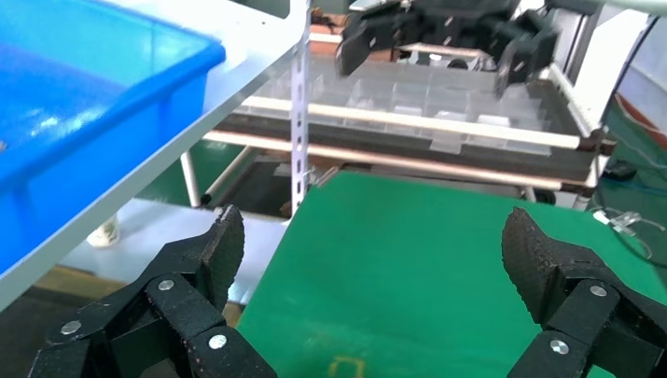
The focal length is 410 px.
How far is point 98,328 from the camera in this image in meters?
0.095

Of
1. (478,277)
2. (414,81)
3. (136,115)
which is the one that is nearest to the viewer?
(136,115)

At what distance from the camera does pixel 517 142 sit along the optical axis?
0.982m

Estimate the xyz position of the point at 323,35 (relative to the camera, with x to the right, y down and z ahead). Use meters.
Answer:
(-0.033, -0.537, 1.429)

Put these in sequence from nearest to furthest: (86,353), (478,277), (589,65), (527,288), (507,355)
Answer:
(86,353), (527,288), (507,355), (478,277), (589,65)

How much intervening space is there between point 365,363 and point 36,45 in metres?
0.498

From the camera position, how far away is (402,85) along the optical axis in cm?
123.5

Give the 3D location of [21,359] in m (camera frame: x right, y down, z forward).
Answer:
(-0.412, 0.227, 0.550)

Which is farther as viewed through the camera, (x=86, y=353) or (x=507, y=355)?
(x=507, y=355)

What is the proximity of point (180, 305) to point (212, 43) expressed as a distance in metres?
0.312

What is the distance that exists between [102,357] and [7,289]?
0.612ft

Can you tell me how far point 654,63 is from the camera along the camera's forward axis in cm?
293.1

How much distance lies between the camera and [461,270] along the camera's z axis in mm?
623

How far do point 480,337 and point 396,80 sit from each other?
915mm

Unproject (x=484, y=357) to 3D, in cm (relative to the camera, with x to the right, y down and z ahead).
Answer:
(19.1, 21.2, 49.6)

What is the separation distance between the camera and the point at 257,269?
2.496 ft

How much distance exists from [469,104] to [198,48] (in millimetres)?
917

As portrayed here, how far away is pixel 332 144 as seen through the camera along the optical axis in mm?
1049

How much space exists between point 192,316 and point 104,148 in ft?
0.753

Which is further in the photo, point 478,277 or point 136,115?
point 478,277

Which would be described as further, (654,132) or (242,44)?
(654,132)

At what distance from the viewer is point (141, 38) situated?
0.386 metres

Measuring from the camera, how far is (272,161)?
5.561 feet
